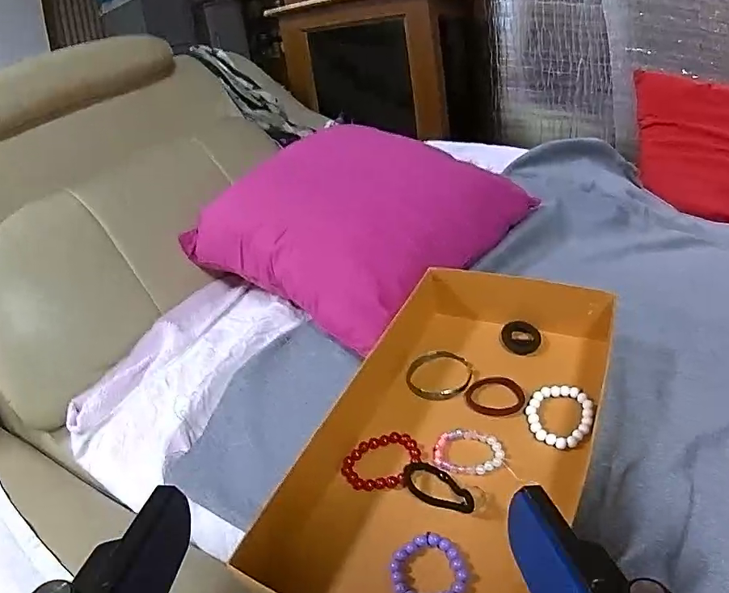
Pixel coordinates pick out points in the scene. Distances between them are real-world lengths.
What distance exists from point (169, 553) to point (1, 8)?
465.7 centimetres

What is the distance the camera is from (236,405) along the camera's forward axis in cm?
48.4

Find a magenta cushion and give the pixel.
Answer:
[353, 226]

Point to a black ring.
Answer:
(523, 337)

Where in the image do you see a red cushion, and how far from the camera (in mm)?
(713,158), 854 mm

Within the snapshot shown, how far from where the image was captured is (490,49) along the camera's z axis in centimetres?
114.8

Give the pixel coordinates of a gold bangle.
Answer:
(438, 375)

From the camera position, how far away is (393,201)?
1.970 ft

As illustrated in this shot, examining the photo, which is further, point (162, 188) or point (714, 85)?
point (714, 85)

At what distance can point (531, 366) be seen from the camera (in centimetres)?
45.5

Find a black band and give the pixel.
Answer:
(438, 486)

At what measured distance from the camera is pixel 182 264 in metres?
0.68

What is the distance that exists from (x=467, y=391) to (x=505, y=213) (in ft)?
1.07

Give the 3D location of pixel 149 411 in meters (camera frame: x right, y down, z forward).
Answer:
(-0.241, 0.124, 0.511)

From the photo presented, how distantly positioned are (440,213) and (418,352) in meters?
0.19

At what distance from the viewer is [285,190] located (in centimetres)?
62.6

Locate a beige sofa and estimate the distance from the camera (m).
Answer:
[40, 258], 0.560 m

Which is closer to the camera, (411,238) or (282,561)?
(282,561)

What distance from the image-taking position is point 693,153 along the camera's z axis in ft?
2.88

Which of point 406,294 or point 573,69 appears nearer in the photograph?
point 406,294

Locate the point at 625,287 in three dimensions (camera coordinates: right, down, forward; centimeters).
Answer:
(33.4, -2.0, 57.6)

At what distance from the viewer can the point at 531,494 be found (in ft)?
0.34

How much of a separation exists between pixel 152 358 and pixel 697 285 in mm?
720
